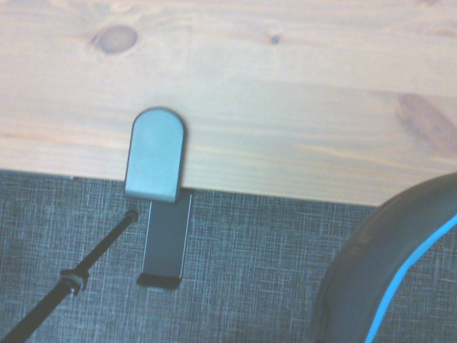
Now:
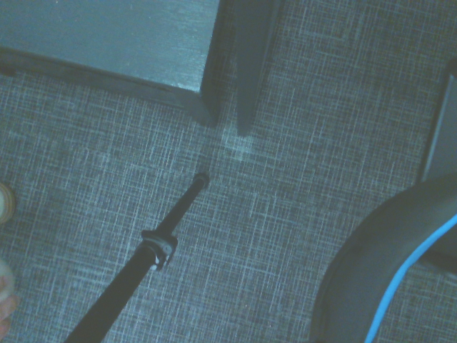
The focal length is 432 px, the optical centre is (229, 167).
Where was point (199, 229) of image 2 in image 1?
[136, 255]
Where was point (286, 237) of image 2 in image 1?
[205, 250]
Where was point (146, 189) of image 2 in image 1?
[87, 229]
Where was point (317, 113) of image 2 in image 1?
hidden
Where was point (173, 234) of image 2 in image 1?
[115, 261]
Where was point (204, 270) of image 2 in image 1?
[144, 286]
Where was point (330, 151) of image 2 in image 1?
hidden
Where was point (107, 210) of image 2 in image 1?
[58, 250]
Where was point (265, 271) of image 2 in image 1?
[193, 279]
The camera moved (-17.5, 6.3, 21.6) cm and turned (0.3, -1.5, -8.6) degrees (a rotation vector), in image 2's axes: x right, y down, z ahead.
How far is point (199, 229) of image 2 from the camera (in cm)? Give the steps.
Match in image 1: (136, 255)
Lens distortion: small
Corrected for the turn = (136, 255) rotated by (-0.3, 1.5, 8.6) degrees = (135, 243)
Shift in x = 135 - 199 = -64 px
Pixels from centre = 135 - 229 = -94 px
Depth = (focal length · move right - pixels from centre · move ahead) / shift = (432 · (-17.5) - (-94) · 21.6) / (-64) = (-7560 - (-2030.4)) / (-64) = -5529.6 / (-64) = 86.4 cm
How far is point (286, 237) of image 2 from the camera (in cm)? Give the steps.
Match in image 1: (205, 250)
Lens distortion: small
Corrected for the turn = (205, 250) rotated by (-0.3, 1.5, 8.6) degrees = (204, 249)
Shift in x = 204 - 286 = -82 px
Pixels from centre = 204 - 229 = -25 px
Depth = (focal length · move right - pixels from centre · move ahead) / shift = (432 · (-17.5) - (-25) · 21.6) / (-82) = (-7560 - (-540)) / (-82) = -7020 / (-82) = 85.6 cm
